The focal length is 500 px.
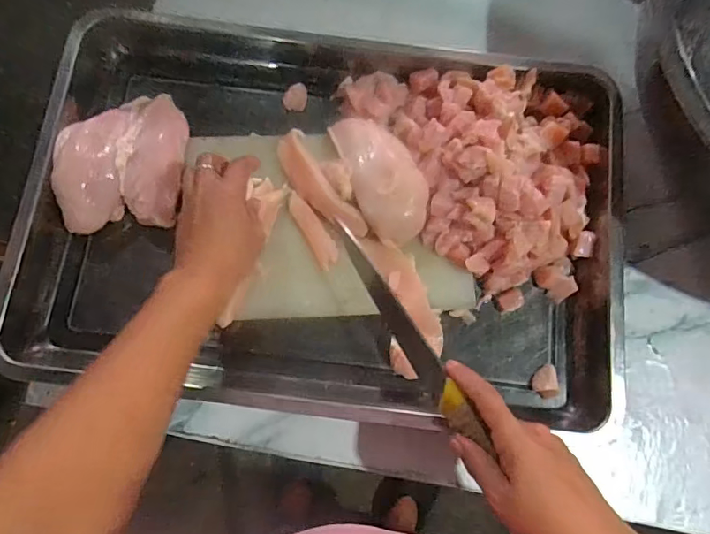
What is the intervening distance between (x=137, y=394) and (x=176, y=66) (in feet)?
1.339

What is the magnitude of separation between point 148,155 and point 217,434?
0.944 ft

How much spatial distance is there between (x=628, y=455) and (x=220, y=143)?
0.519m

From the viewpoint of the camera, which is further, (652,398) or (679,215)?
(679,215)

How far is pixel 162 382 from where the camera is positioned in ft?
1.092

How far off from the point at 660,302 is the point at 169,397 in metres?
0.487

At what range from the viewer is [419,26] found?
592 millimetres

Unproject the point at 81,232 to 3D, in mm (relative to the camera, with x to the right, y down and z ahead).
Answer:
(-278, -35, 507)

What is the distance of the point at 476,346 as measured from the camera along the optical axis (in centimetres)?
51.7

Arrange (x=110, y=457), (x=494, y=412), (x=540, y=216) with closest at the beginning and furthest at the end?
(x=110, y=457) → (x=494, y=412) → (x=540, y=216)

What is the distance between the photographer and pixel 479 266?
0.505 m

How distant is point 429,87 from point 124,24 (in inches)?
13.40

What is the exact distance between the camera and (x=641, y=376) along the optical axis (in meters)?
0.504

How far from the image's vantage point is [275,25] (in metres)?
0.588

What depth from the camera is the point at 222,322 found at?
0.489 metres

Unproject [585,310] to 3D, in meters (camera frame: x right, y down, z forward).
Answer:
(0.233, 0.044, 0.506)

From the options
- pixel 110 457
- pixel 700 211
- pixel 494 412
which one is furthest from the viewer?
pixel 700 211

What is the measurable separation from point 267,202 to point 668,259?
0.457m

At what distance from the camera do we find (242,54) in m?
0.588

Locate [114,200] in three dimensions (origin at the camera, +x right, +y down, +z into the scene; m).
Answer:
(-0.243, -0.067, 0.505)

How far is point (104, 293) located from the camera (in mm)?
528

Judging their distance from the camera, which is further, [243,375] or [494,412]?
[243,375]

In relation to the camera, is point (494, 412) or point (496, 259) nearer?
point (494, 412)
